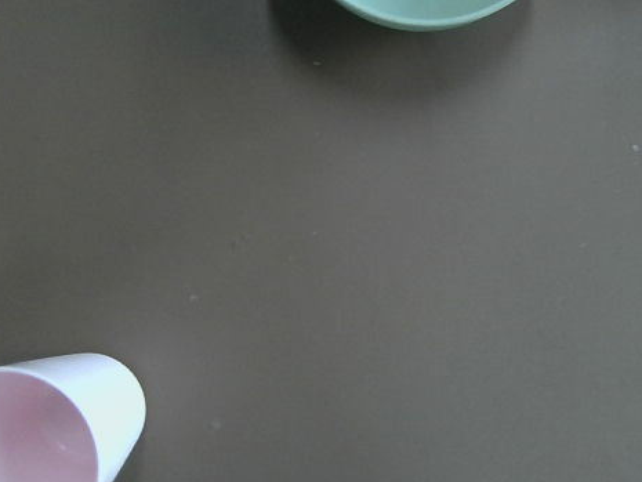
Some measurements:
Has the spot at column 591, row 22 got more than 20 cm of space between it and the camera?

yes

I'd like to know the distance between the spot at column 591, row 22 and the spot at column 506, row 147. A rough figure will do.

8 cm

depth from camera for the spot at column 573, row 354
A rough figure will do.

32 cm

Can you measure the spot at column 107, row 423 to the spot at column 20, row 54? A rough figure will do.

20 cm

